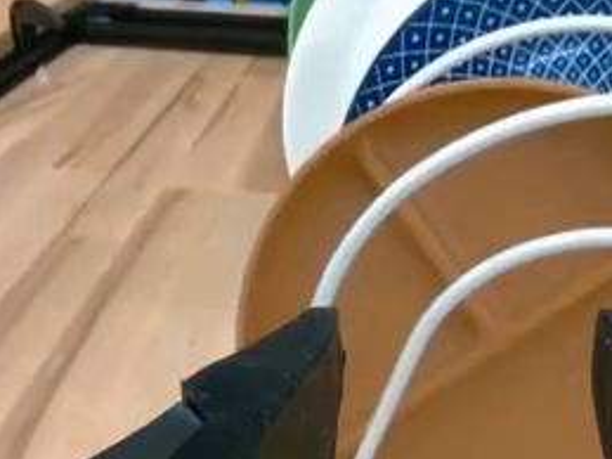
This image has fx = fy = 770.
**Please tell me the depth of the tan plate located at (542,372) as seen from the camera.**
24.8cm

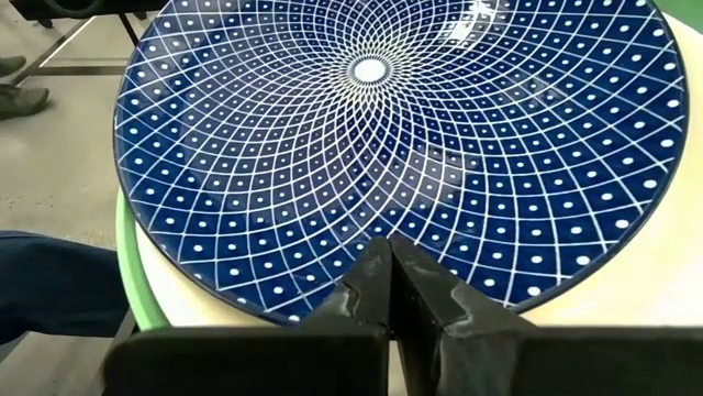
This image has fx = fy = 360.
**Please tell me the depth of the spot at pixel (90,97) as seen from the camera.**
139.1cm

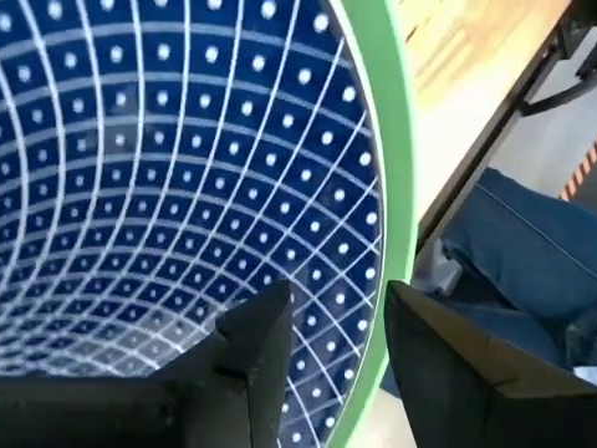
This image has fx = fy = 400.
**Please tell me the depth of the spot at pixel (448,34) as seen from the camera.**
17.1cm

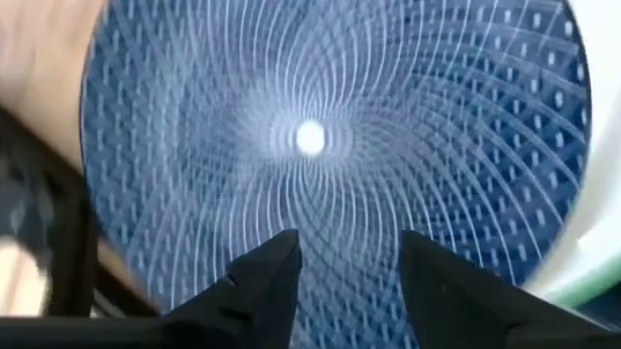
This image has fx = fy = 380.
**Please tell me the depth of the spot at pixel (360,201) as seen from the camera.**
20.1cm

